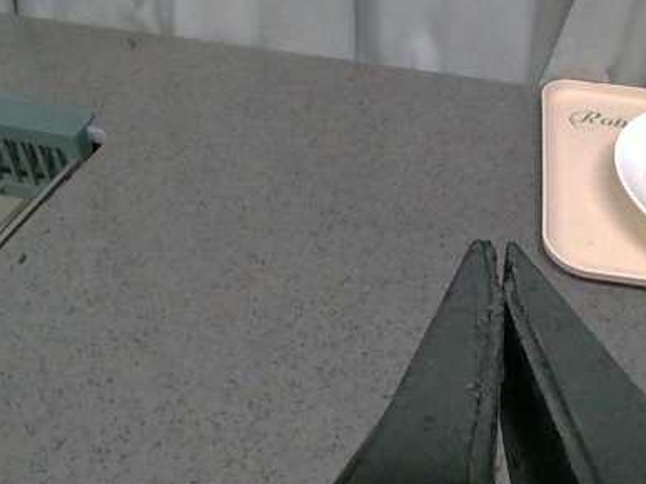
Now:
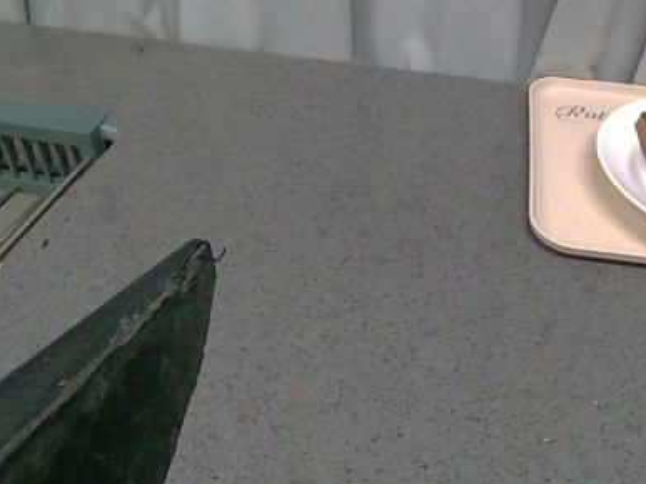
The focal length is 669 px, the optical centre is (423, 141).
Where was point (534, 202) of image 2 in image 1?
[548, 218]
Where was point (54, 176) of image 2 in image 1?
[39, 178]
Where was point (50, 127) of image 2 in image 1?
[35, 128]
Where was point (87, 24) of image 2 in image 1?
[78, 16]
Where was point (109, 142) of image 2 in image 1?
[96, 145]
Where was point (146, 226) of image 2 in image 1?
[131, 239]
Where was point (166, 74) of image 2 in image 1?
[159, 71]
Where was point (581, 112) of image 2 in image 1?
[597, 118]
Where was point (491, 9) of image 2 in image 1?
[503, 7]
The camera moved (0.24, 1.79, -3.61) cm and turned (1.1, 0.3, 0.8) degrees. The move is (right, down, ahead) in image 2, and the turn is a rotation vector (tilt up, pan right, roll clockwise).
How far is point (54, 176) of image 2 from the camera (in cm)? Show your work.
In image 1: (39, 178)
Lens distortion: small
Corrected for the turn = (39, 178) rotated by (-1.1, -0.3, -0.8) degrees = (34, 196)
Shift in x = 34 - 54 = -20 px
Pixels from centre = 34 - 423 = -389 px
Depth = (focal length * move right - pixels from centre * move ahead) / shift = (669 * 0.24 - (-389) * (-3.61)) / (-20) = (160.56 - 1404.29) / (-20) = -1243.73 / (-20) = 62.2 cm
